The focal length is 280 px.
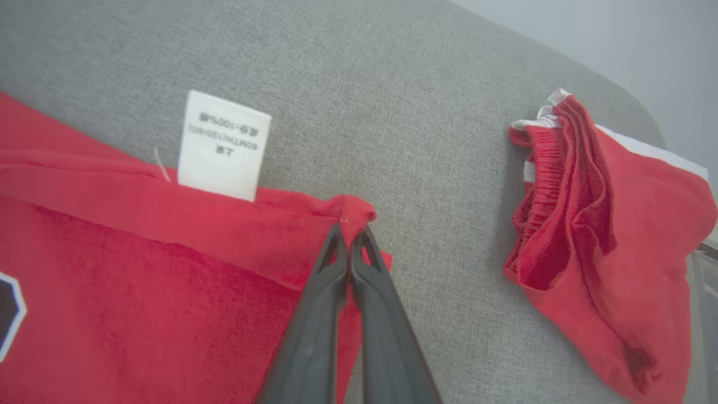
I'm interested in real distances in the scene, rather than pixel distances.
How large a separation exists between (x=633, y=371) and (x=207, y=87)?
285 millimetres

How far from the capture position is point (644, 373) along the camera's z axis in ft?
0.441

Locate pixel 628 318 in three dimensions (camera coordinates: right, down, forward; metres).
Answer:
(0.135, 0.048, 0.131)

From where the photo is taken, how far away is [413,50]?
20.8 centimetres

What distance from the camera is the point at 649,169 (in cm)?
17.5

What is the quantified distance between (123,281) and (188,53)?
13.3cm

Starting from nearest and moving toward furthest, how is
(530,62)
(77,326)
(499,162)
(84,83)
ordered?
(77,326)
(84,83)
(499,162)
(530,62)

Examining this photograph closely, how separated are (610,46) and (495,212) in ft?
1.351

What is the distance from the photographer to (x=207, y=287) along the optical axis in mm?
125

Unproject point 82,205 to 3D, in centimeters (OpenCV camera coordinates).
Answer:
(-11.7, -0.7, 11.3)

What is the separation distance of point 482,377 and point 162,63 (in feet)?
0.822

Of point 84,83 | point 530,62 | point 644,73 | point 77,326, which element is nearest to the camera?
point 77,326

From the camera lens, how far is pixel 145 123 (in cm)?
14.2

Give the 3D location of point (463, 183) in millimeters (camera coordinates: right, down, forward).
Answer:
(68, -25, 176)

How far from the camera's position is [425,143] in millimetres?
179

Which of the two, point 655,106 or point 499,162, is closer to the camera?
point 499,162

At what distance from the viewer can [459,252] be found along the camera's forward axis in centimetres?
16.2

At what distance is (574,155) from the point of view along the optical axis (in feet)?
0.481

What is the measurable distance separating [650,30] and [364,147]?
0.471 meters

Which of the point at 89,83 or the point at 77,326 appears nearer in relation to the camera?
the point at 77,326

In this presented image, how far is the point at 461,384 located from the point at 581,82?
314 millimetres

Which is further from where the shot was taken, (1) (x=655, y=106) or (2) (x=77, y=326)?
(1) (x=655, y=106)

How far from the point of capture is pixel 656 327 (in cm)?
13.2
